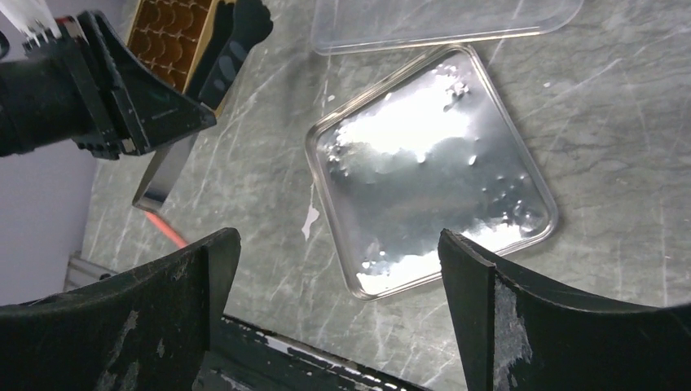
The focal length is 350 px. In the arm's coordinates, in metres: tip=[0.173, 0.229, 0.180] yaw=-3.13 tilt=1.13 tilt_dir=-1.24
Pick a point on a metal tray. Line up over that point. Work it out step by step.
Metal tray: at (423, 167)
Going straight down, the gripper lands at: (459, 244)
Offset right in the image ~ -0.028 m
Offset up in the image ~ 0.068 m
Image right, in the arm's axes = (cos(yaw), sin(yaw)) = (cos(-3.13), sin(-3.13)) = (-1.000, -0.012)
Image up, in the arm's axes = (-sin(yaw), cos(yaw)) = (0.012, -1.000)
Move = offset right * image right + offset up * image up = -0.028 * (-1.000, -0.012) + 0.068 * (0.012, -1.000) = (0.029, -0.068) m
Goal = tip + move = (0.173, 0.229) + (0.029, -0.068) = (0.202, 0.161) m
Length of the move = sqrt(0.029**2 + (-0.068)**2) = 0.074 m
Already lined up (within 0.02 m)? 0.074 >= 0.02, so no
